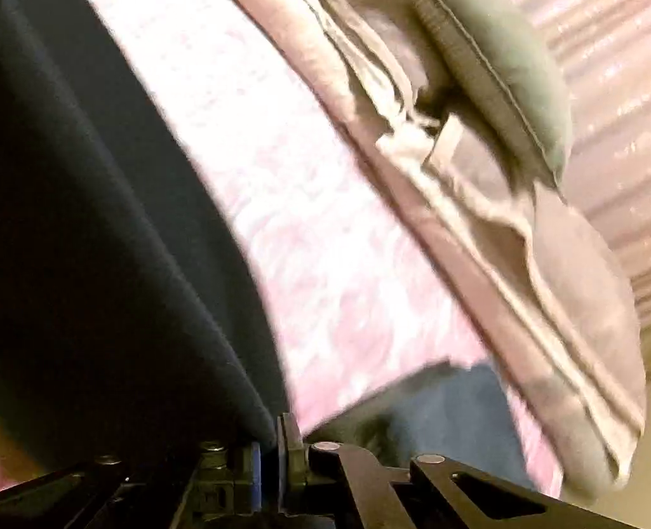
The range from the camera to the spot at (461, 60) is 639 mm.
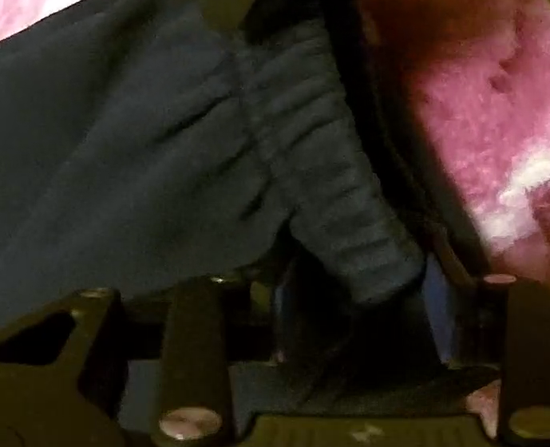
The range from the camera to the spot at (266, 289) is 110 mm.
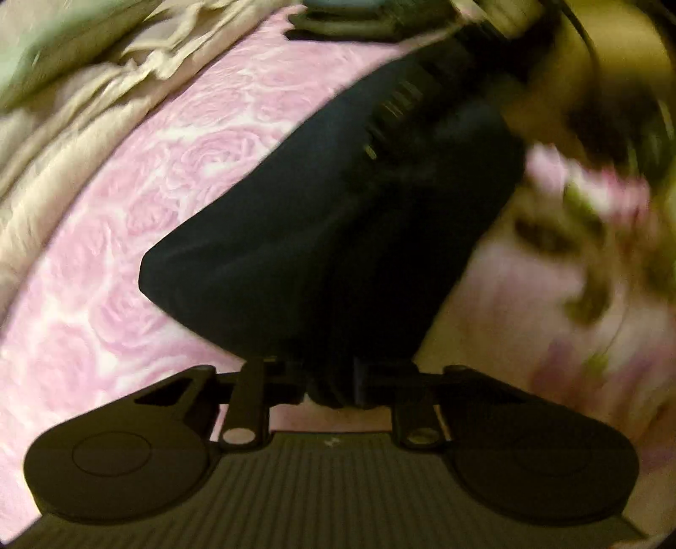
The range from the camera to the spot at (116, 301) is 240 mm.
